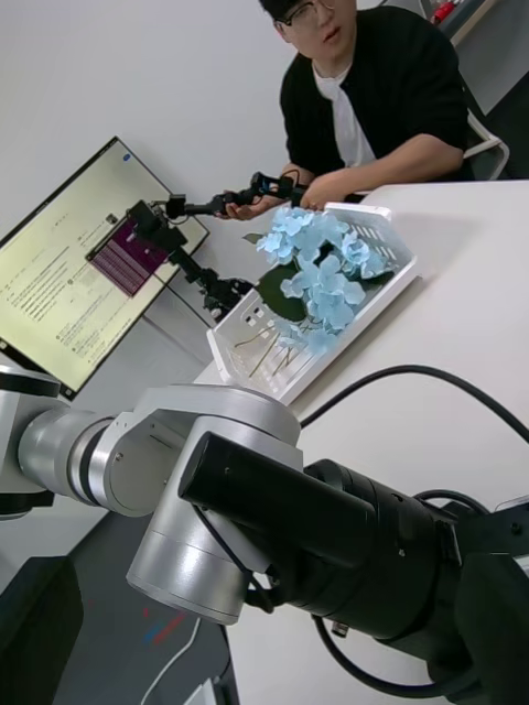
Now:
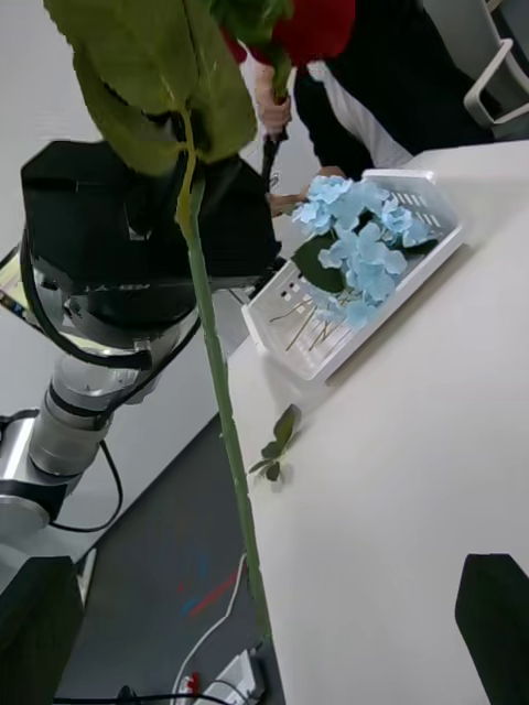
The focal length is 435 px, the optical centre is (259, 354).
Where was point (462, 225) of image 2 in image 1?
[415, 259]
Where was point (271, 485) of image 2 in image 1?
hidden
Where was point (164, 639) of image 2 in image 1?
[124, 671]
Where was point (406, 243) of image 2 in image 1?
[364, 275]
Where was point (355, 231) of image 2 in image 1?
[316, 263]
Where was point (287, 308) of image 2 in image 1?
[251, 334]
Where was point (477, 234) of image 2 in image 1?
[430, 268]
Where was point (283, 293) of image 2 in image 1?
[248, 318]
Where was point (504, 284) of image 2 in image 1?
[453, 317]
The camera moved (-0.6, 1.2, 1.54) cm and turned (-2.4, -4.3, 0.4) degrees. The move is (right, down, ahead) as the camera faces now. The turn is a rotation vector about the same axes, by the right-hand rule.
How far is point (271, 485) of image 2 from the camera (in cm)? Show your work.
In image 1: hidden, so can't triangulate
Estimated depth ≈ 65.5 cm
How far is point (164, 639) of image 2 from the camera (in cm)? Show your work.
In image 1: (124, 671)
Lens distortion: too large to triangulate
Estimated depth ≈ 181.8 cm
